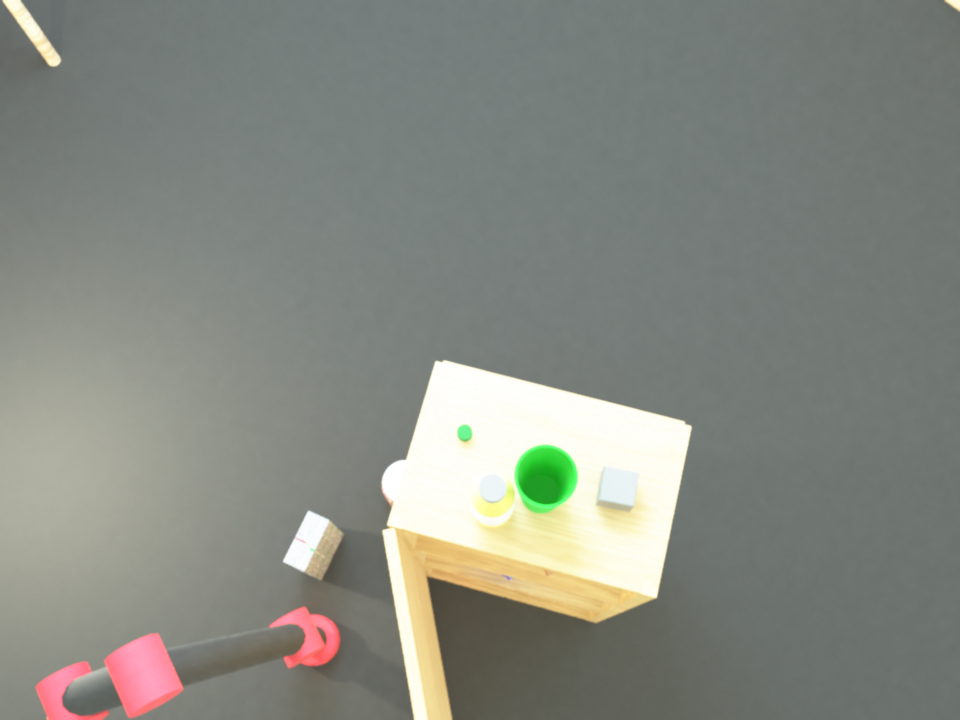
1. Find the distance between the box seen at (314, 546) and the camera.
Around 1.6 m
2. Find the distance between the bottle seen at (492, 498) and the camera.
Around 1.0 m
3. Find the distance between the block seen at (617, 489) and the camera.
Around 1.1 m
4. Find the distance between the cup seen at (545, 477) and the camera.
Around 1.1 m
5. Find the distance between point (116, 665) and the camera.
Around 1.1 m
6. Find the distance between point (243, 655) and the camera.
Around 1.3 m
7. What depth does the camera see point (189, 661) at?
Around 1.1 m
